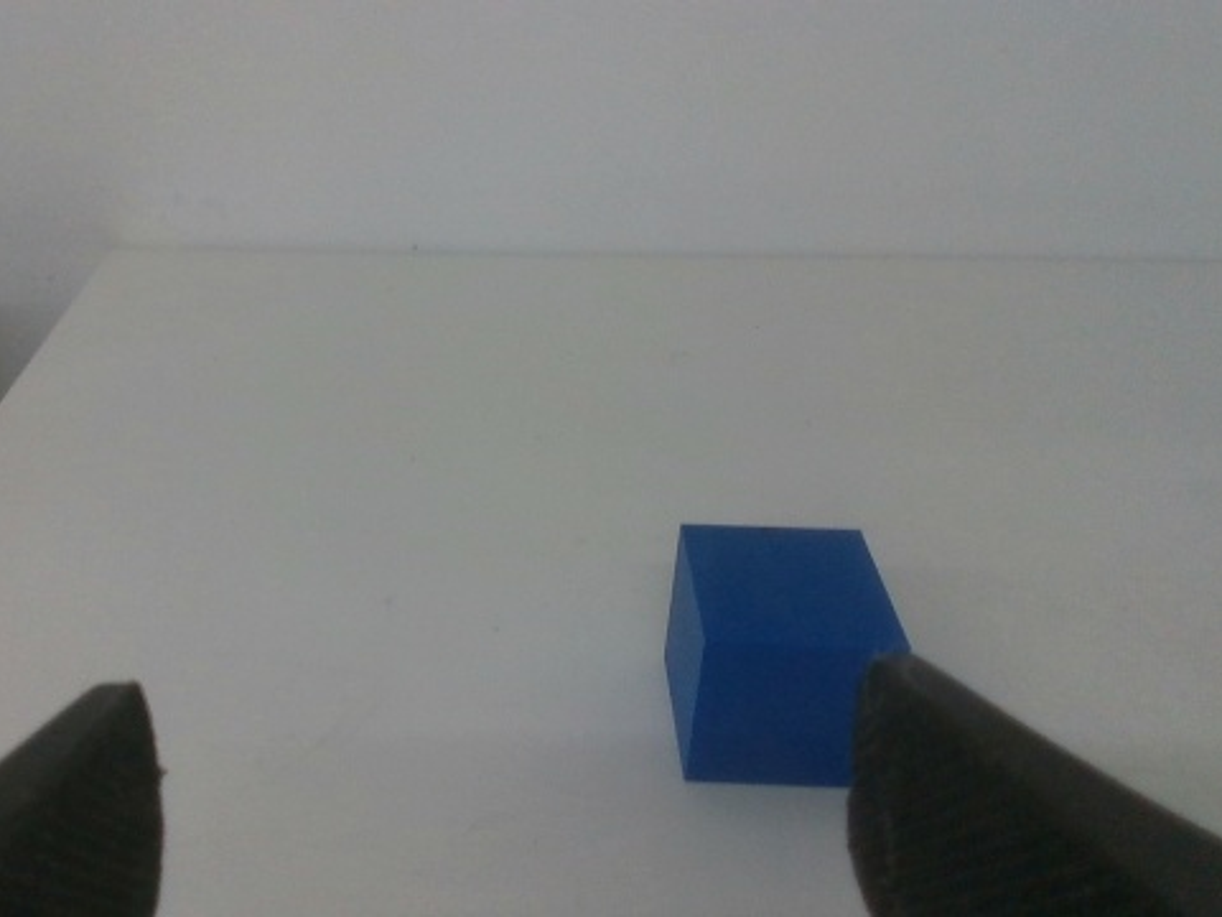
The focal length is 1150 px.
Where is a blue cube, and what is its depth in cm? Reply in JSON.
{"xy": [777, 645], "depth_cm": 28.2}
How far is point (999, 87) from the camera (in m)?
0.572
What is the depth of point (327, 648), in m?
0.360
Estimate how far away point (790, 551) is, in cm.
31.3
